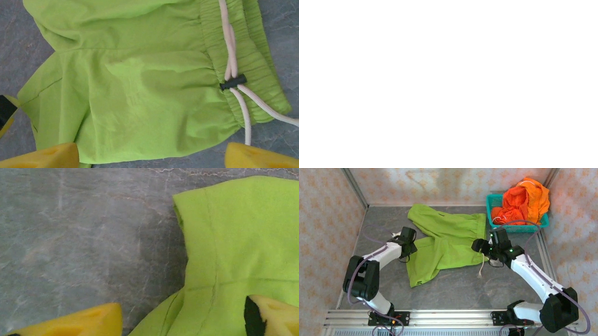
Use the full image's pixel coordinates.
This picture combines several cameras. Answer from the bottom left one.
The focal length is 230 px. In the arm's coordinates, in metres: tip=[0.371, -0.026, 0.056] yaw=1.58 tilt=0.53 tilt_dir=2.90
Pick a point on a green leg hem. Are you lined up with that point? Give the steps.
Green leg hem: pixel (196, 258)
Going straight down, the gripper lands at: (174, 289)
Offset right in the image ≈ 0.010 m
Offset up in the image ≈ 0.019 m
Image right, in the arm's axes = (cos(yaw), sin(yaw)) = (cos(1.58), sin(1.58)) = (-0.009, 1.000)
Image up, in the arm's axes = (-sin(yaw), cos(yaw)) = (-1.000, -0.009)
Move = offset right × image right + offset up × image up = 0.010 × (-0.009, 1.000) + 0.019 × (-1.000, -0.009) = (-0.019, 0.010) m
New position = tip + move = (0.371, -0.026) + (-0.019, 0.010) = (0.352, -0.016) m
Length of the move = √((-0.019)² + 0.010²) = 0.021 m
Lined up (within 0.02 m)? 0.021 ≥ 0.02, so no
